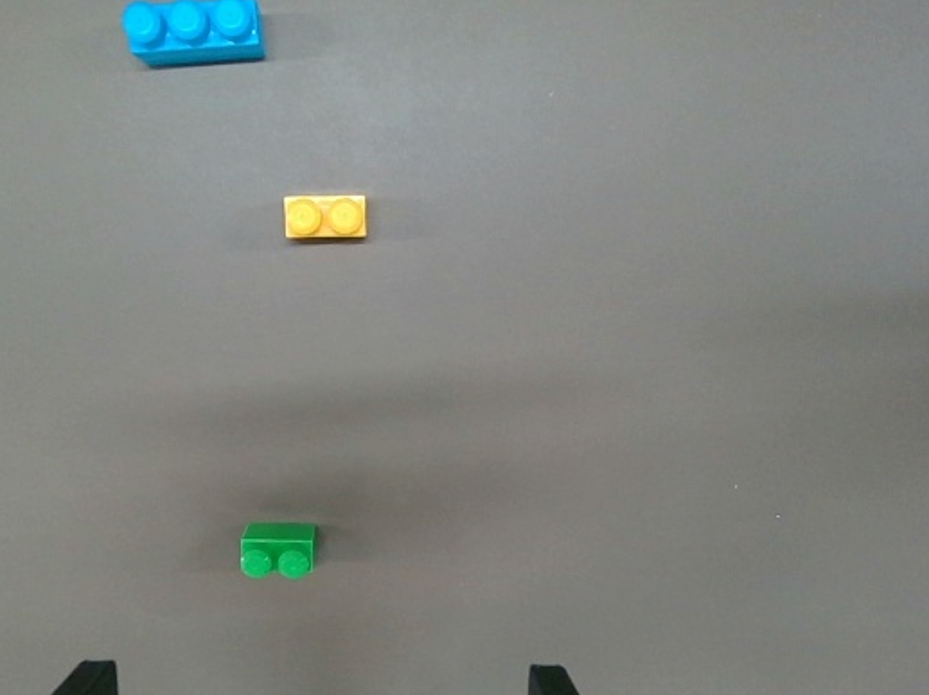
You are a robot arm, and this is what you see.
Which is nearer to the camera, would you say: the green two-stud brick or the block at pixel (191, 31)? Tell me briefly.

Closer: the block

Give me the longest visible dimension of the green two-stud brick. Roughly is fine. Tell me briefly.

I'd put the green two-stud brick at 6 cm.

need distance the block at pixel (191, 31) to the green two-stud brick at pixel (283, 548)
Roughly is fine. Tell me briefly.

About 41 cm.

